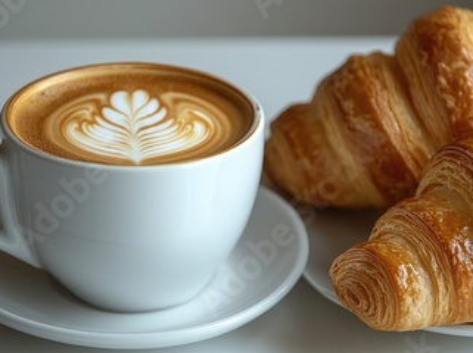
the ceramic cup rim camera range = 53.9 cm
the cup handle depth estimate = 56.6 cm
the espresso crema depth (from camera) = 58.6 cm
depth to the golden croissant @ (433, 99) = 61.5 cm
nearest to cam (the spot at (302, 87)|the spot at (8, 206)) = the spot at (8, 206)
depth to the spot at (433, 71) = 61.3 cm
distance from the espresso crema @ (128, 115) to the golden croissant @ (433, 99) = 11.9 cm
